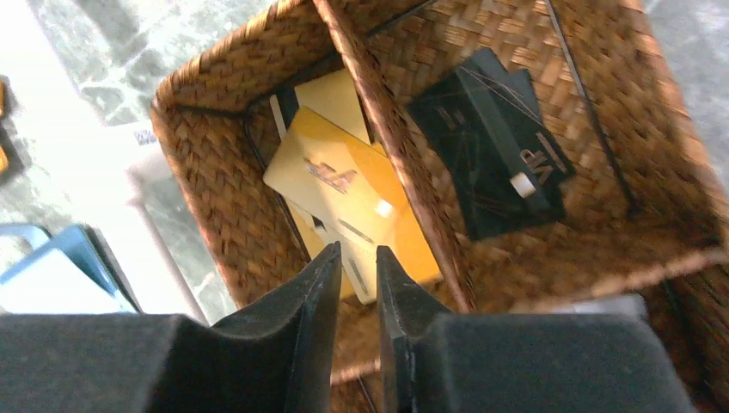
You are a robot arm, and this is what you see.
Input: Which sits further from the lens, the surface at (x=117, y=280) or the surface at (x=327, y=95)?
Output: the surface at (x=117, y=280)
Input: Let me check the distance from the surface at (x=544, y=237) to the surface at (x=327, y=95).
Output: It comes to 14.9cm.
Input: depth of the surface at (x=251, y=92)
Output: It's 21.8cm away.
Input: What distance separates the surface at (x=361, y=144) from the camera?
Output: Depth: 22.1cm.
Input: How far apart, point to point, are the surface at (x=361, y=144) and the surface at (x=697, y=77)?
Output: Best guess: 17.6cm.
